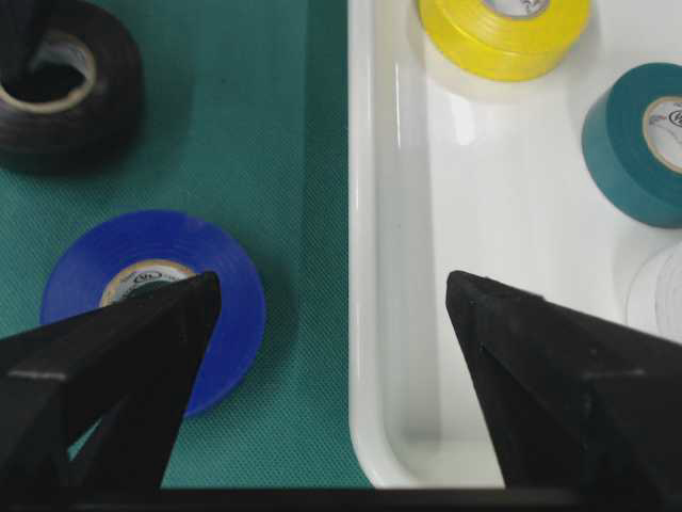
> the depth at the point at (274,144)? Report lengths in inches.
11.2 inches
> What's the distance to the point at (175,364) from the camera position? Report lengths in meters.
0.133 meters
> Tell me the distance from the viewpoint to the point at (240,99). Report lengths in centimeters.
28.8 centimeters
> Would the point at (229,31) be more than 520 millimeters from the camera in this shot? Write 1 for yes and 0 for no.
0
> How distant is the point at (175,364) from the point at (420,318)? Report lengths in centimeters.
15.0 centimeters
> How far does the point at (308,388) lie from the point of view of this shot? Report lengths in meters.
0.255 meters
